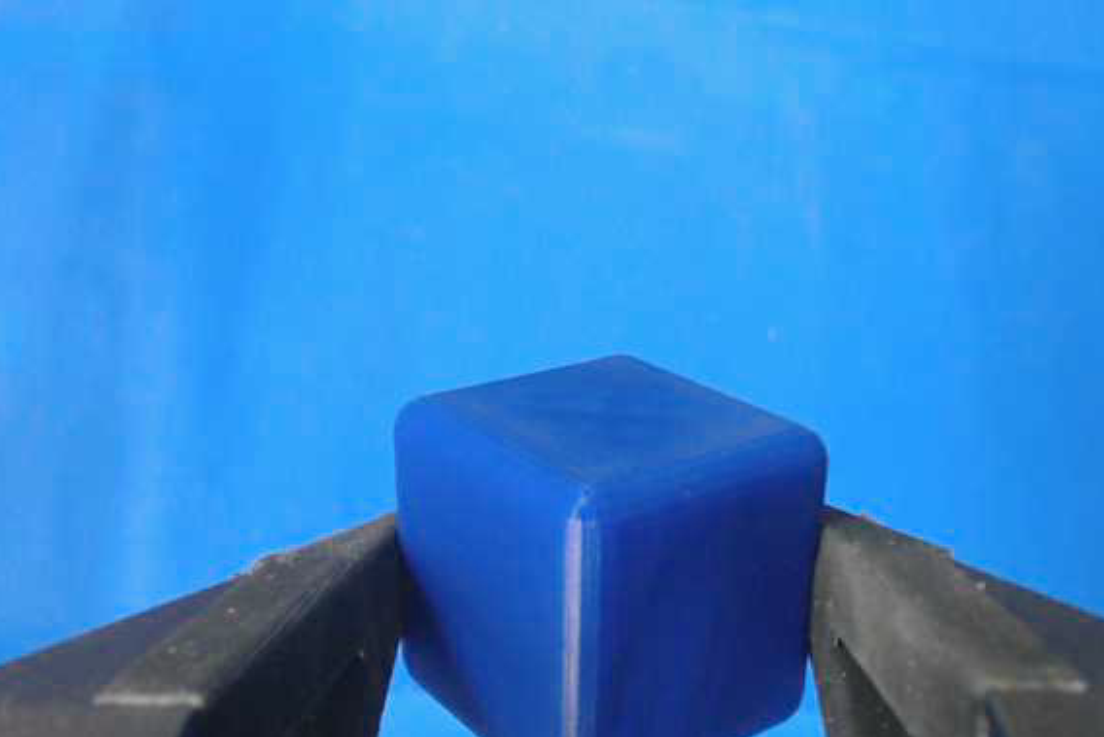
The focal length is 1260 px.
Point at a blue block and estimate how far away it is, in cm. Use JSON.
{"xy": [609, 520], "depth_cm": 12.3}
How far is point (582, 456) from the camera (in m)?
0.131
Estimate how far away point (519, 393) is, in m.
0.150
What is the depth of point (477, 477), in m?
0.135
